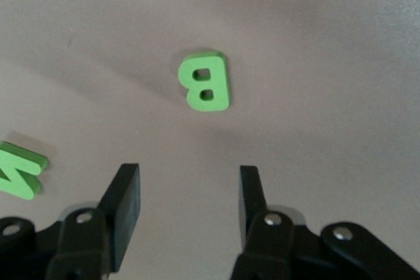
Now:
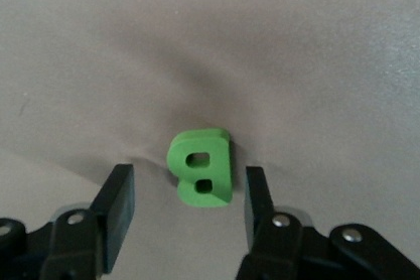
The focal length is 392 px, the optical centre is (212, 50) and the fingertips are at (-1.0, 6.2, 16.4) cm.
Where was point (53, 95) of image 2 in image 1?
[92, 29]
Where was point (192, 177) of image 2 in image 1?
[198, 88]
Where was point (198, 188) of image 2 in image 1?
[202, 96]
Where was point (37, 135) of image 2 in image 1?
[82, 60]
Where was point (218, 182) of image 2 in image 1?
[217, 92]
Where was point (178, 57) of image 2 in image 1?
out of view
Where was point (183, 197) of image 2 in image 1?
[191, 104]
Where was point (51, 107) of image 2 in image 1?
[92, 38]
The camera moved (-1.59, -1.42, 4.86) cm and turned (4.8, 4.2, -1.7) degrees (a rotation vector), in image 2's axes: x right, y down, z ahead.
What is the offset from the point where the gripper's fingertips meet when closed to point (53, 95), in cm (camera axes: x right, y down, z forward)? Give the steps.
Same point in image 1: (92, 29)
Lens distortion: small
With the camera's turn undone = (92, 29) rotated by (-4.8, -4.2, 1.7) degrees = (60, 58)
Parallax in y = 58 - 95 = -37 px
Pixels from centre = 58 - 50 = 8 px
Depth = (focal length * move down - pixels from centre * move ahead) / parallax = (392 * (-1.42) - 8 * 4.86) / (-37) = (-556.64 - 38.88) / (-37) = -595.52 / (-37) = 16.1 cm
Right of the camera = (x - centre x) * depth / focal length = (53 - 212) * 16.1 / 392 = -6.5 cm
Down from the camera = (y - centre y) * depth / focal length = (95 - 50) * 16.1 / 392 = 1.8 cm
Offset = (right, down, depth) - fingertips = (-6.5, 1.8, 16.1) - (-1.0, 6.2, 16.4) = (-5.5, -4.4, -0.3) cm
Between the fingers? no
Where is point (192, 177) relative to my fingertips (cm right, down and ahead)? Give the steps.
Same point in image 1: (198, 88)
Lens distortion: small
With the camera's turn undone = (198, 88) rotated by (-4.8, -4.2, 1.7) degrees = (167, 121)
Parallax in y = 121 - 177 = -56 px
Pixels from centre = 121 - 50 = 71 px
Depth = (focal length * move down - pixels from centre * move ahead) / parallax = (392 * (-1.42) - 71 * 4.86) / (-56) = (-556.64 - 345.06) / (-56) = -901.7 / (-56) = 16.1 cm
Right of the camera = (x - centre x) * depth / focal length = (192 - 212) * 16.1 / 392 = -0.8 cm
Down from the camera = (y - centre y) * depth / focal length = (177 - 50) * 16.1 / 392 = 5.2 cm
Offset = (right, down, depth) - fingertips = (-0.8, 5.2, 16.1) - (-1.0, 6.2, 16.4) = (0.2, -1.0, -0.3) cm
Between the fingers? yes
